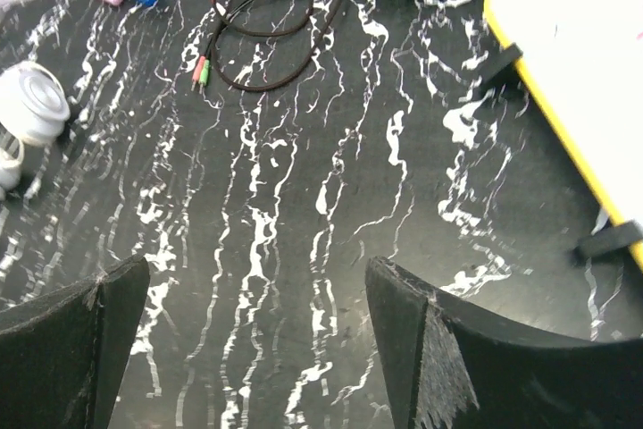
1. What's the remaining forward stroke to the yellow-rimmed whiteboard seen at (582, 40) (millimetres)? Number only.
167
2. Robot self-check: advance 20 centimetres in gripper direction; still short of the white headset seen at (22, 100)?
Yep
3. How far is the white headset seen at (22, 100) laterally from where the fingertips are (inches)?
left: 10.8
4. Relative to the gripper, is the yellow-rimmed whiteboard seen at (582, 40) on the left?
Nope
